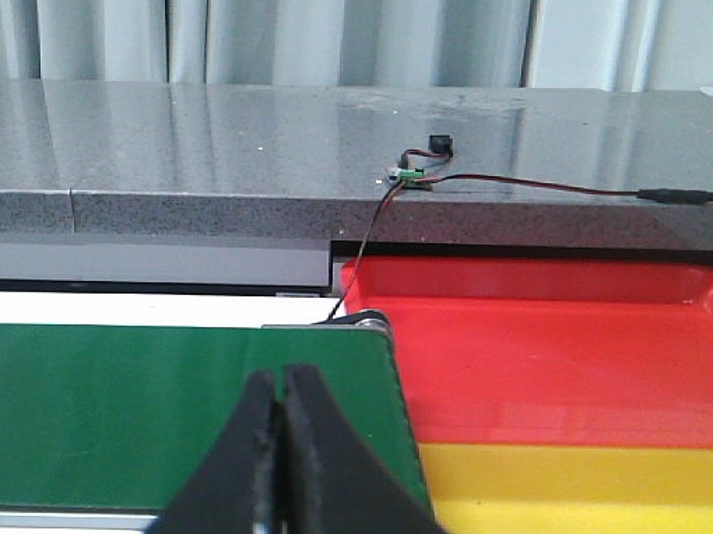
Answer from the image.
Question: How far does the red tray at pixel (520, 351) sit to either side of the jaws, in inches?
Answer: right: 7.1

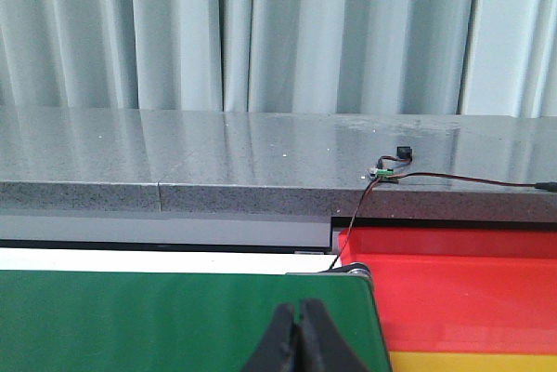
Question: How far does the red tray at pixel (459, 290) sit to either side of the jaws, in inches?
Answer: right: 7.2

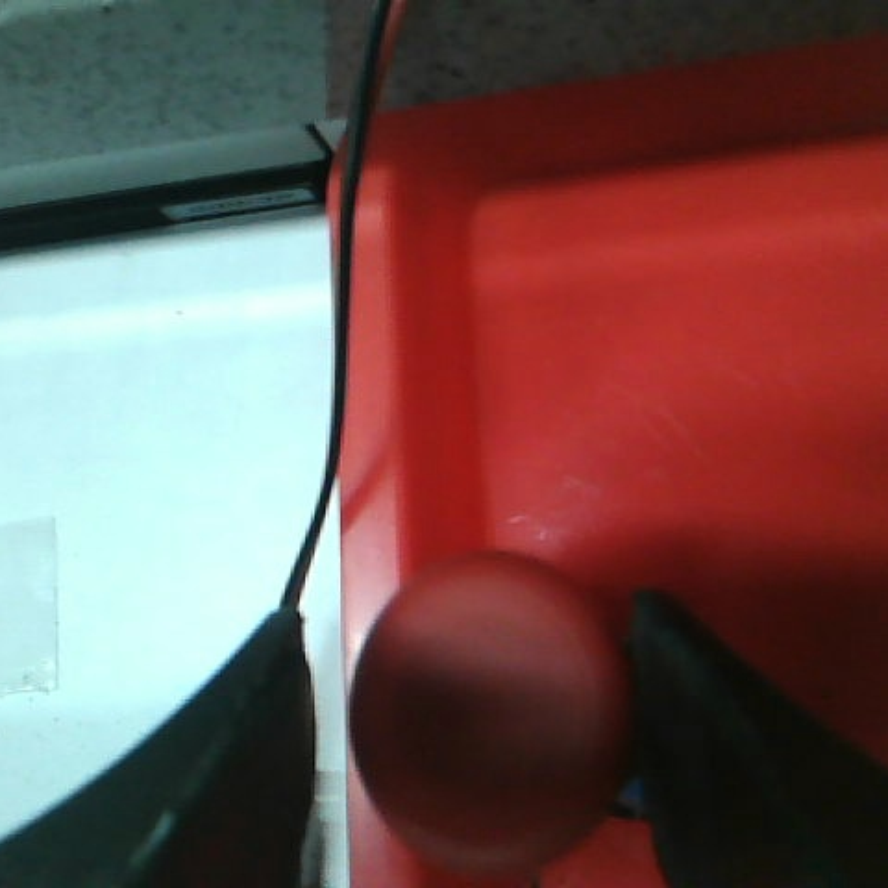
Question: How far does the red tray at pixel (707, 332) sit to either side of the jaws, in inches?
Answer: right: 2.0

